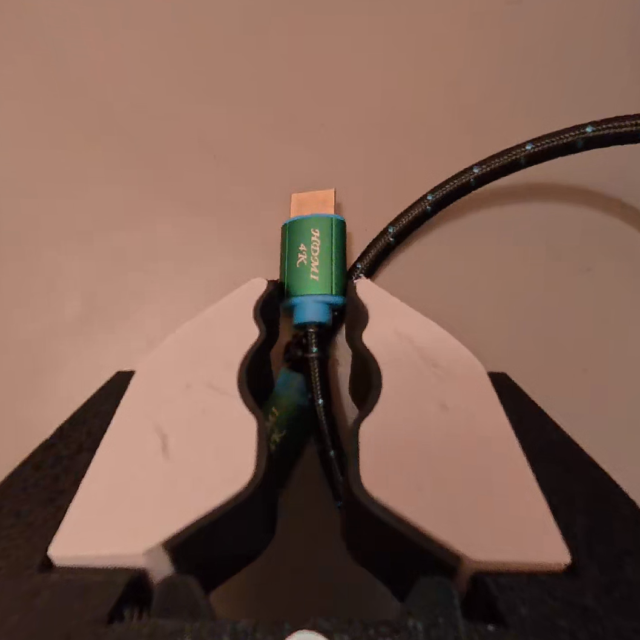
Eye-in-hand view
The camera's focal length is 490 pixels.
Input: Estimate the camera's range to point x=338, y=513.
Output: 14.4 centimetres
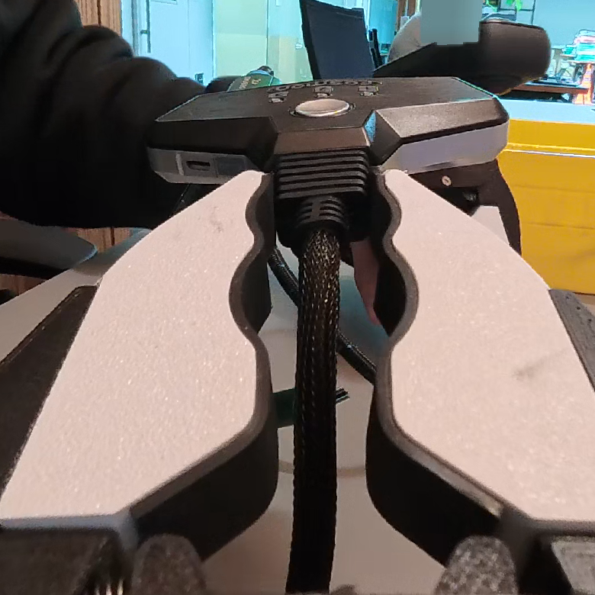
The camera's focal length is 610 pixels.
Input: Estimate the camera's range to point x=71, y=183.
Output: 42.6 centimetres
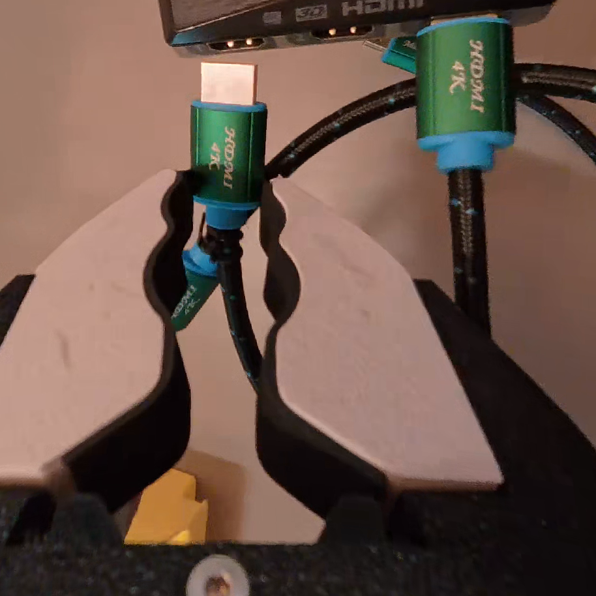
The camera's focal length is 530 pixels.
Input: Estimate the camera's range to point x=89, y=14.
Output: 28.4 centimetres
